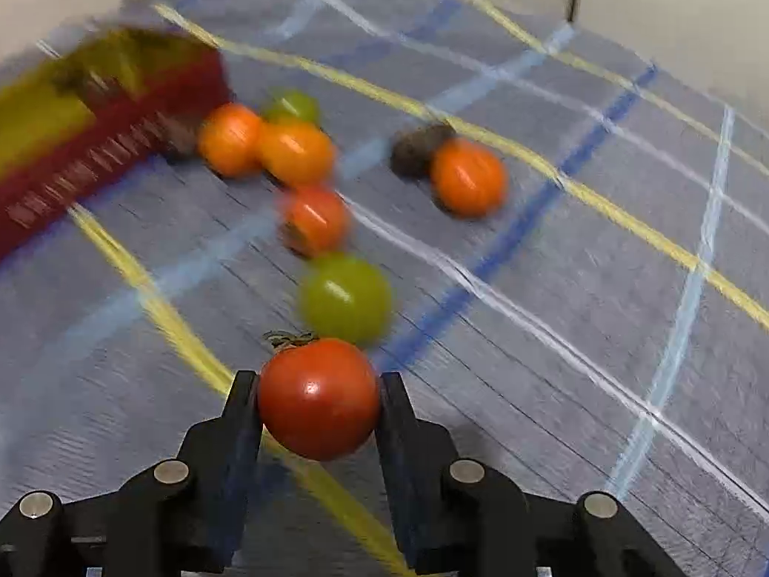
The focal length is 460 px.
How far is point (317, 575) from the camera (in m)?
0.124
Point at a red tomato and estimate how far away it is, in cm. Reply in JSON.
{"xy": [318, 392], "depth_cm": 10.1}
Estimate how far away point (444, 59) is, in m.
0.359
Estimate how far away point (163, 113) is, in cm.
27.1
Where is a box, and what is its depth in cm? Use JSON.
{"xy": [67, 138], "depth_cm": 22.8}
